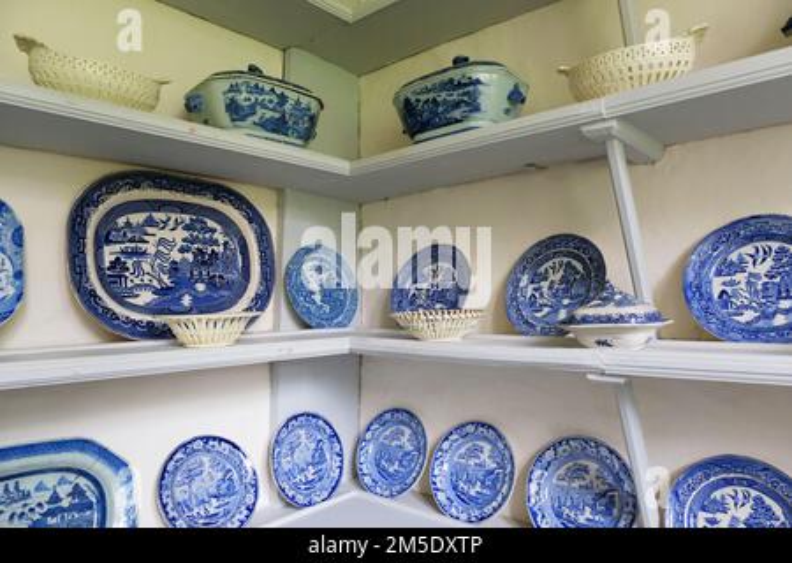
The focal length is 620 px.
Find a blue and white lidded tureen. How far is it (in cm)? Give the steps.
Location: (256, 106)
Opposite edges: (187, 94), (317, 116)
Apparent span = √((317 - 187)² + (116 - 94)²) = 132 px
Actual span ≈ 27.5 cm
Distance = focal length × actual span / apparent span = 620 × 27.5 / 132 = 129.2 cm
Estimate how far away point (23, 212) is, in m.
1.233
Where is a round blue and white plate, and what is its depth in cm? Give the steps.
Location: (581, 486)
Opposite edges: (528, 479), (636, 497)
Apparent span = √((636 - 528)² + (497 - 479)²) = 109 px
Actual span ≈ 22.8 cm
Distance = focal length × actual span / apparent span = 620 × 22.8 / 109 = 129.7 cm
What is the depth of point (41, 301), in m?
1.244
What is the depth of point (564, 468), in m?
1.338
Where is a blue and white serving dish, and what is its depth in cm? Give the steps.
Location: (166, 252)
Opposite edges: (69, 247), (273, 257)
Apparent span = √((273 - 69)² + (257 - 247)²) = 204 px
Actual span ≈ 45.7 cm
Distance = focal length × actual span / apparent span = 620 × 45.7 / 204 = 138.9 cm
